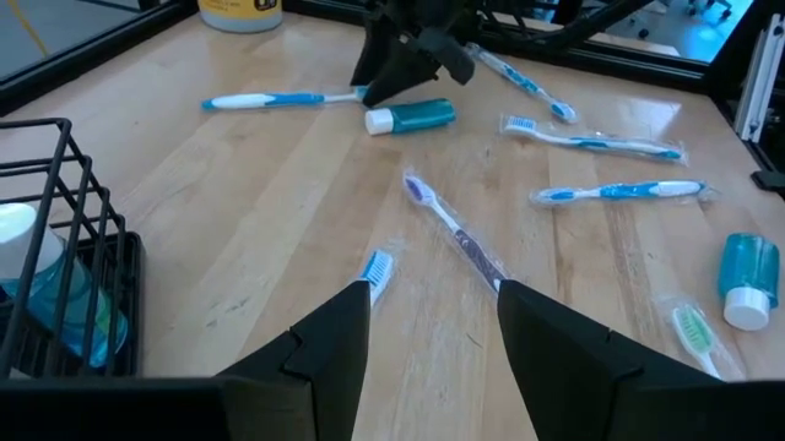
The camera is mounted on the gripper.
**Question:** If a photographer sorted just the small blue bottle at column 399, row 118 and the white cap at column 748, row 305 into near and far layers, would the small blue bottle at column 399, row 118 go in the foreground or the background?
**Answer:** the background

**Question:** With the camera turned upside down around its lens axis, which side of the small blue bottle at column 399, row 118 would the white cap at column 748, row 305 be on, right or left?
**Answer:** left

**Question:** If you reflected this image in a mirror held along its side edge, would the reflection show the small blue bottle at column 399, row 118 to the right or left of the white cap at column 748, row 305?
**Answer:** right

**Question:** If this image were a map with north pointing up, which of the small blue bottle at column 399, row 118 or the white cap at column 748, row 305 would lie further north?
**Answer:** the small blue bottle

